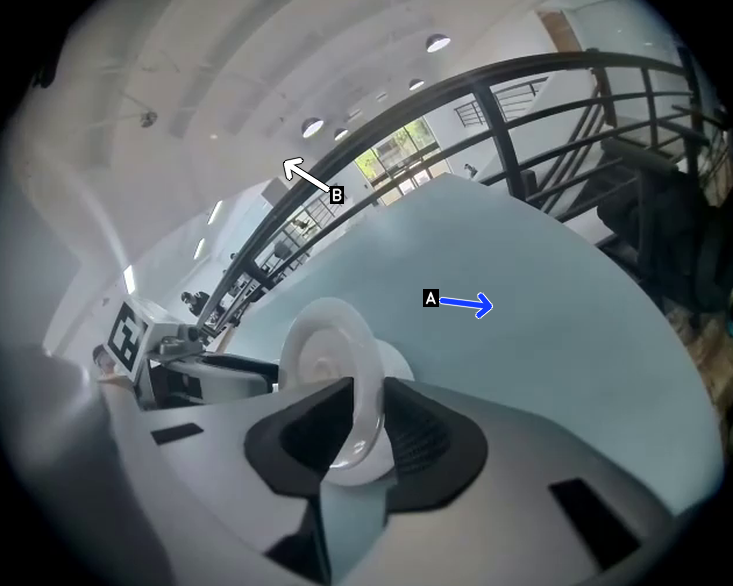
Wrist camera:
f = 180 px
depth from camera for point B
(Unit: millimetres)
About 4754mm
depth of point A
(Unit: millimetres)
About 155mm
